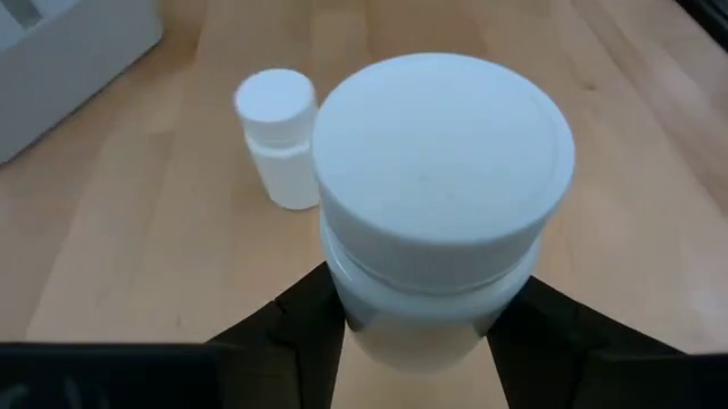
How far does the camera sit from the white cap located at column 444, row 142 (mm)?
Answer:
~54mm
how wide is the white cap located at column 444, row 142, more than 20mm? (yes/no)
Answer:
Yes
